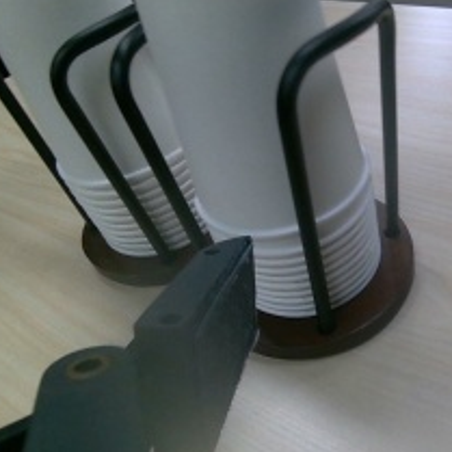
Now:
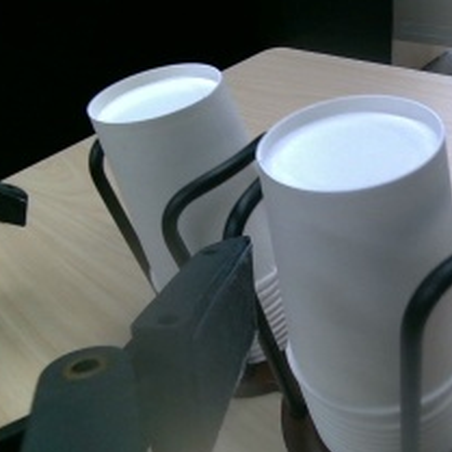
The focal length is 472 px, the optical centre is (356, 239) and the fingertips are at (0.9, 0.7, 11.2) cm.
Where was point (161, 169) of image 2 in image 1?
[42, 26]
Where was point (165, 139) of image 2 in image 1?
out of view
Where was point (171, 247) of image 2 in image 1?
[66, 107]
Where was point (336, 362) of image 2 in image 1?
[232, 184]
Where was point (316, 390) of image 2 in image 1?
[222, 227]
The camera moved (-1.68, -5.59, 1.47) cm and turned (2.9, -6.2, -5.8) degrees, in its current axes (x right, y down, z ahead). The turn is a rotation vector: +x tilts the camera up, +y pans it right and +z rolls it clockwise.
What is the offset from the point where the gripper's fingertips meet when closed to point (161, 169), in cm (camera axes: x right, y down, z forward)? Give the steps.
In image 1: (42, 26)
Lens distortion: small
Corrected for the turn = (42, 26) rotated by (-2.9, 6.2, 5.8) degrees = (136, 40)
Parallax in y = 40 - 169 = -129 px
Pixels from centre = 40 - 239 = -199 px
Depth = (focal length * move down - pixels from centre * move ahead) / parallax = (472 * (-5.59) - (-199) * 1.47) / (-129) = (-2638.48 - (-292.53)) / (-129) = -2345.95 / (-129) = 18.2 cm
Right of the camera = (x - centre x) * depth / focal length = (161 - 356) * 18.2 / 472 = -7.5 cm
Down from the camera = (y - centre y) * depth / focal length = (169 - 239) * 18.2 / 472 = -2.7 cm
From the fingertips = (right, down, depth) - fingertips = (-7.5, -2.7, 18.2) - (0.9, 0.7, 11.2) = (-8.4, -3.4, 7.0) cm
Between the fingers? no
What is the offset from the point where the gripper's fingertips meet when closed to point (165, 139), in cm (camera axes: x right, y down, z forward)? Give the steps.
In image 1: out of view, so can't triangulate
Depth by eye: about 17.4 cm
Right of the camera = (x - centre x) * depth / focal length = (165 - 356) * 17.4 / 472 = -7.0 cm
Down from the camera = (y - centre y) * depth / focal length = (139 - 239) * 17.4 / 472 = -3.7 cm
From the fingertips = (right, down, depth) - fingertips = (-7.0, -3.7, 17.4) - (0.9, 0.7, 11.2) = (-7.9, -4.4, 6.2) cm
Between the fingers? no
